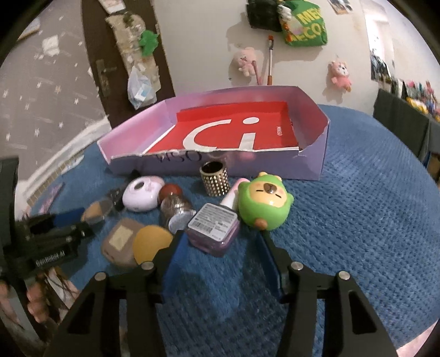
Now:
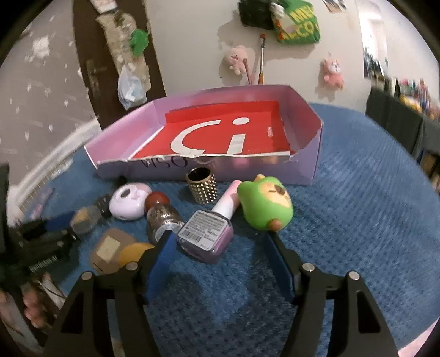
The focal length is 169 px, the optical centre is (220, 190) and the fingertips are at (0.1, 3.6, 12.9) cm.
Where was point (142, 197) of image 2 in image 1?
[155, 189]
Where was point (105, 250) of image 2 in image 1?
[117, 239]
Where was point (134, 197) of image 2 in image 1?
[148, 188]
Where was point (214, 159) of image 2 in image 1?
[227, 154]
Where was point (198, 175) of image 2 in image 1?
[211, 168]
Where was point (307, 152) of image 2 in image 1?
[315, 148]
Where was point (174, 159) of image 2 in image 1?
[188, 154]
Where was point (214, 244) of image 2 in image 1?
[226, 235]
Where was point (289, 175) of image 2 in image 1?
[298, 170]
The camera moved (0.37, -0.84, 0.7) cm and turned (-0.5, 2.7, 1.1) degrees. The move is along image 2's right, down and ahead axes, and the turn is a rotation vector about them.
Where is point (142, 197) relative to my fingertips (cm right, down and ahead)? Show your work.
Match in image 1: (155, 189)
Lens distortion: small
Without the rotation = (155, 189) rotated by (0.5, -2.7, -1.1) degrees = (146, 189)
Parallax in y = 189 - 197 = -8 px, too small to triangulate
Depth ~ 15.9 cm
Right of the camera ~ -8.0 cm
Down from the camera ~ 0.7 cm
From the fingertips = (right, down, depth) - fingertips = (-8.0, 0.7, 15.9) - (0.1, 3.6, 12.9) = (-8.1, -2.9, 3.0) cm
If I closed now, would that point be between the fingertips? no
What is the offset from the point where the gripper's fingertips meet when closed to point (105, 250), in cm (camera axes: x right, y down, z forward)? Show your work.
Match in image 1: (117, 239)
Lens distortion: too large to triangulate
Depth ~ 11.6 cm
Right of the camera ~ -10.1 cm
Down from the camera ~ 5.3 cm
From the fingertips = (right, down, depth) - fingertips = (-10.1, 5.3, 11.6) - (0.1, 3.6, 12.9) = (-10.2, 1.7, -1.3) cm
If I closed now, would that point be between the fingertips? no
